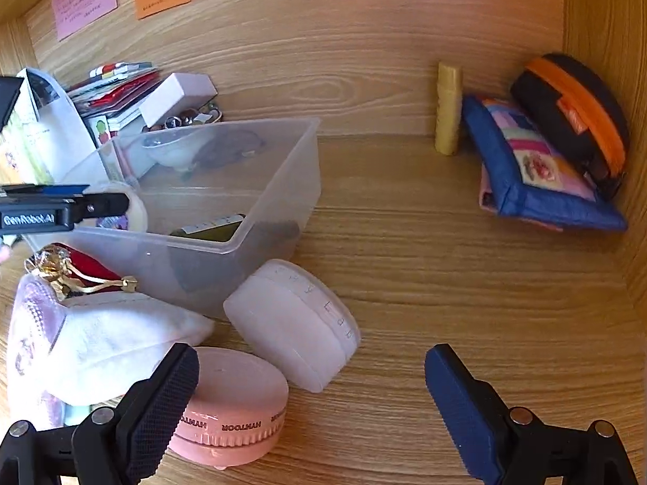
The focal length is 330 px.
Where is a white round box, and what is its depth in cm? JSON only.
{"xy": [294, 319], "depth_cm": 13.1}
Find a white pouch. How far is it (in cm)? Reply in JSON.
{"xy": [114, 341], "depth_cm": 14.6}
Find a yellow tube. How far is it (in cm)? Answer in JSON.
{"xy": [450, 108], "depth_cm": 28.0}
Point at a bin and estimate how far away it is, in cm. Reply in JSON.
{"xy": [262, 224], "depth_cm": 17.3}
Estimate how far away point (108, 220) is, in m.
0.228
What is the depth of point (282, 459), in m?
0.140
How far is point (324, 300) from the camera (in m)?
0.134
